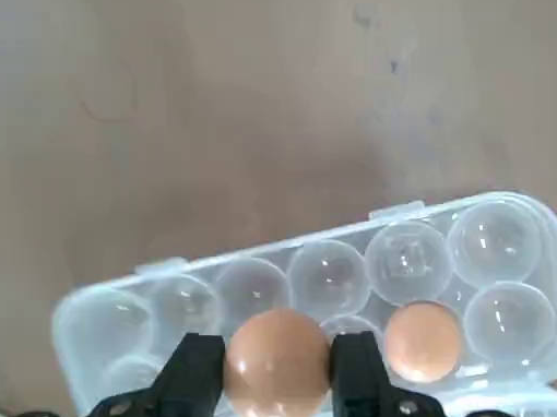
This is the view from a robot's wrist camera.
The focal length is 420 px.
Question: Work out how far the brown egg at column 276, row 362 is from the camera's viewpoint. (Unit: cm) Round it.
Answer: approximately 12 centimetres

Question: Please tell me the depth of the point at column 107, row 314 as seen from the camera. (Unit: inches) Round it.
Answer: approximately 11 inches

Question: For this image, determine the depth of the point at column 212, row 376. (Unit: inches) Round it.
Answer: approximately 5 inches

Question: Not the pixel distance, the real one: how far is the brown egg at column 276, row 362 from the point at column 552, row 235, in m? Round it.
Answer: approximately 0.17 metres

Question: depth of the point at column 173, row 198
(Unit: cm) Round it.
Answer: approximately 29 centimetres

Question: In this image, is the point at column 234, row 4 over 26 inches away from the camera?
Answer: no

